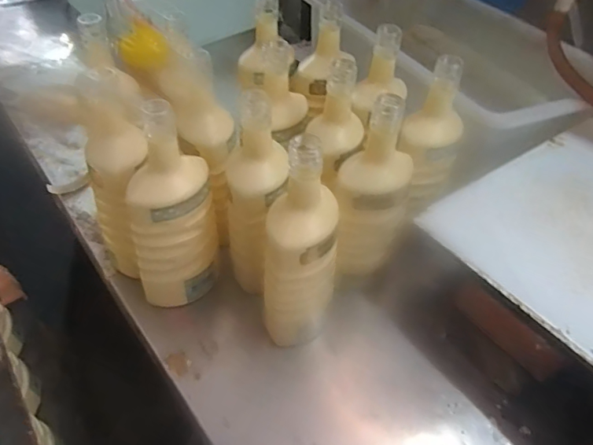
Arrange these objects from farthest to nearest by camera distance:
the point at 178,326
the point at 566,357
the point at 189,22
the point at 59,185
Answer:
the point at 189,22
the point at 59,185
the point at 178,326
the point at 566,357

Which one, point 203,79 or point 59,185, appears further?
point 59,185

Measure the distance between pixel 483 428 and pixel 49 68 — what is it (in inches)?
40.58

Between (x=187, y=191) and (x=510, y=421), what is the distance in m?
0.423

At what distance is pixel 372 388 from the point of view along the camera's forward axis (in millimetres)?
515

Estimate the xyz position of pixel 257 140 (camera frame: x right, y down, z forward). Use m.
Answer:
(-0.040, -0.085, 0.485)

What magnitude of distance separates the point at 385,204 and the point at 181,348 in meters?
0.288

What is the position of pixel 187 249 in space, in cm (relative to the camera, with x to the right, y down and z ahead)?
(-12.4, 3.1, 53.6)

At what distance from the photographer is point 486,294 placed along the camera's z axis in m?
0.489

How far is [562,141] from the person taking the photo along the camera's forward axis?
26.26 inches

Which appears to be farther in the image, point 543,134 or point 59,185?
point 59,185

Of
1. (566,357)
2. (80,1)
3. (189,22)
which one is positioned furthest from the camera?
(80,1)

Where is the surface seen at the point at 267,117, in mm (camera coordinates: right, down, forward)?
(-30, -106, 474)

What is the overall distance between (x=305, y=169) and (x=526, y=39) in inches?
27.28

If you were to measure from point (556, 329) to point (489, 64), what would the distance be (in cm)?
66.4

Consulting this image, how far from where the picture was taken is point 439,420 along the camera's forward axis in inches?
19.44

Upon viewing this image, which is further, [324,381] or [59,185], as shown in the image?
[59,185]

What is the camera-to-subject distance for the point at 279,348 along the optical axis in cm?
55.7

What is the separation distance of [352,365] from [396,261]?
0.170 meters

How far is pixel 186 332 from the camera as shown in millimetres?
571

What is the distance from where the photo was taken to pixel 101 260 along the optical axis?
639 millimetres

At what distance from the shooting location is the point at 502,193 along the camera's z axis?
58.4 cm

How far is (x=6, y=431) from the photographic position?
46.8 cm
